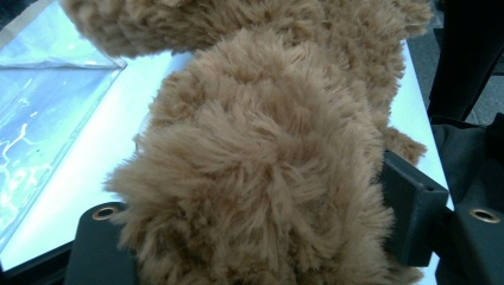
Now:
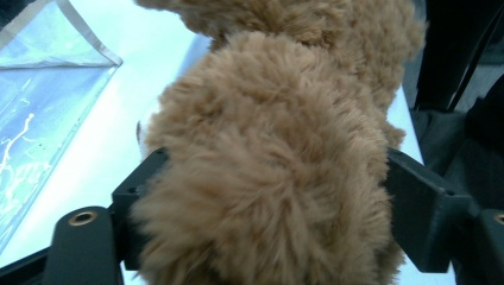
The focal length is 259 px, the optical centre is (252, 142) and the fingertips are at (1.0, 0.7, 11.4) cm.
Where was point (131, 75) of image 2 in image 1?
[135, 78]
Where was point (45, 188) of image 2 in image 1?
[44, 192]
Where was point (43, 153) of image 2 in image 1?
[41, 158]
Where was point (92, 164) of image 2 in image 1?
[91, 171]
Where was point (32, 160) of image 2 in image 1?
[30, 164]
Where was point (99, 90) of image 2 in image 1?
[101, 94]
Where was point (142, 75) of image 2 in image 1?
[146, 79]
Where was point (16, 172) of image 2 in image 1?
[12, 176]
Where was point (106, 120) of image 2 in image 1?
[107, 126]
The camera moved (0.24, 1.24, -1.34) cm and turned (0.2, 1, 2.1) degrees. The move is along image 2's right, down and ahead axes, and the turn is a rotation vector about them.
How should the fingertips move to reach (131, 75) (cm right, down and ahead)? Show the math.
Match in image 1: (135, 78)
Lens distortion: small
With the camera's turn undone = (135, 78) rotated by (-0.2, -1, -2.1) degrees = (127, 83)
Parallax in y = 83 - 75 = 8 px, too small to triangulate
Depth: about 28.9 cm
Right of the camera: about -13.6 cm
Down from the camera: about -7.6 cm
Offset = (right, down, depth) - fingertips = (-13.6, -7.6, 28.9) - (1.0, 0.7, 11.4) = (-14.6, -8.3, 17.5) cm
If I closed now, would that point be between the fingertips? no
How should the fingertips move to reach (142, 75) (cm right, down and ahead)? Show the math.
Match in image 1: (146, 79)
Lens distortion: small
With the camera's turn undone = (146, 79) rotated by (-0.2, -1, -2.1) degrees = (139, 84)
Parallax in y = 84 - 75 = 9 px, too small to triangulate
Depth: about 28.6 cm
Right of the camera = (x - centre x) * depth / focal length = (142 - 252) * 28.6 / 259 = -12.1 cm
Down from the camera = (y - centre y) * depth / focal length = (75 - 142) * 28.6 / 259 = -7.4 cm
Offset = (right, down, depth) - fingertips = (-12.1, -7.4, 28.6) - (1.0, 0.7, 11.4) = (-13.1, -8.1, 17.2) cm
If I closed now, would that point be between the fingertips? no
